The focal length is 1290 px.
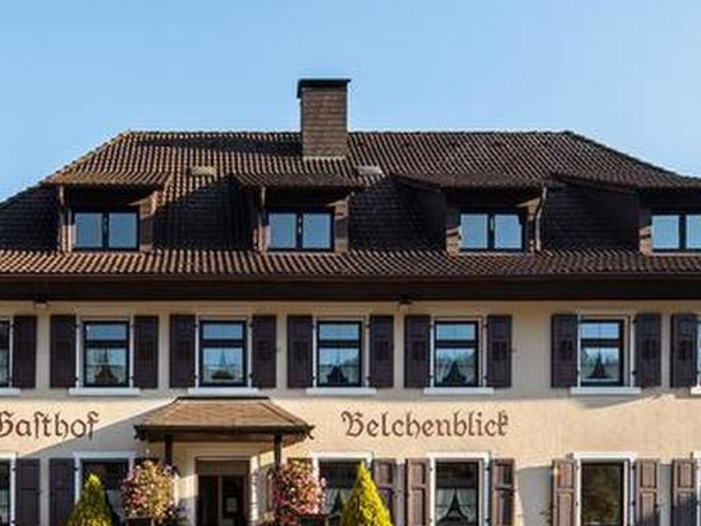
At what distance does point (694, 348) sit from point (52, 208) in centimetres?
1250

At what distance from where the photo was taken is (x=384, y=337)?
2411 centimetres

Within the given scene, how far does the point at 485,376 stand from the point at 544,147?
22.4 feet

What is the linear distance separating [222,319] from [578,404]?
6766 millimetres

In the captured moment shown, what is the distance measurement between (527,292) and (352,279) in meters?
3.31

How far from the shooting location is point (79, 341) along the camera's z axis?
2355cm

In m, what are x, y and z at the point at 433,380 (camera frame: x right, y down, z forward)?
(1.54, 2.19, 24.11)

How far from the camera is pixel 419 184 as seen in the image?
25551mm

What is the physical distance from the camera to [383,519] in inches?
881

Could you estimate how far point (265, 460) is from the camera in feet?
78.0

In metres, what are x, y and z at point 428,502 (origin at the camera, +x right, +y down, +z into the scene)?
(1.43, 4.41, 23.77)

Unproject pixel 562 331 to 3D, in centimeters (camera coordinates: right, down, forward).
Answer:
(391, 128, 2427)

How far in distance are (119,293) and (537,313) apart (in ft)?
25.4

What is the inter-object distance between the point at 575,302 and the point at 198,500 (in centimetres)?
791

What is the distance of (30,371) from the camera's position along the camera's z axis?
2330 centimetres

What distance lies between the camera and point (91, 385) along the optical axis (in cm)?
2351

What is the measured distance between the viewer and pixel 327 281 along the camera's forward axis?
23.4 m

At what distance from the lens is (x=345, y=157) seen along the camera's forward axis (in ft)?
91.5
